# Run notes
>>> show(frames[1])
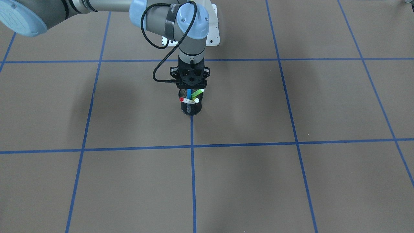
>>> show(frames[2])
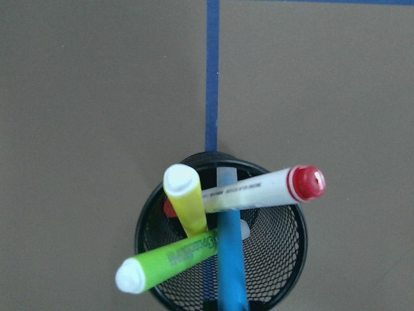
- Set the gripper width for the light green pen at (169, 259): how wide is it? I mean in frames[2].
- 1.4cm.
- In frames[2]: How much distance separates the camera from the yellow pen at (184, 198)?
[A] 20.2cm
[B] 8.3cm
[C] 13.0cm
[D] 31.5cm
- C
